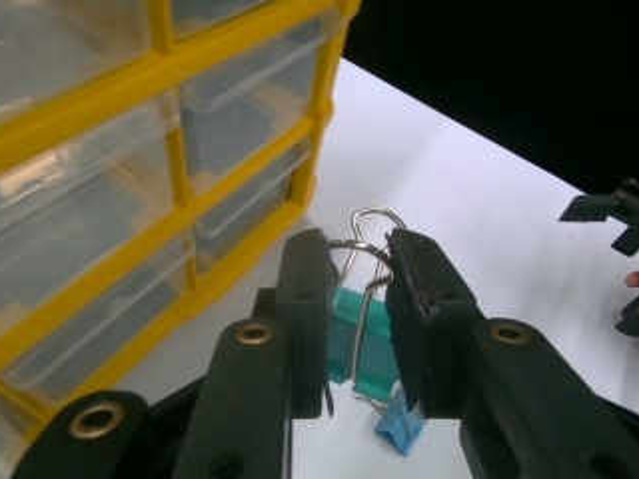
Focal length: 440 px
| distant one of pixel (x=32, y=222), pixel (x=454, y=92) | pixel (x=454, y=92) |
| pixel (x=522, y=366) z-depth | 6.4 cm |
| 3D dist pixel (x=336, y=144) to pixel (x=8, y=162) | 37.3 cm |
| more remote of pixel (x=8, y=162) and pixel (x=336, y=144) | pixel (x=336, y=144) |
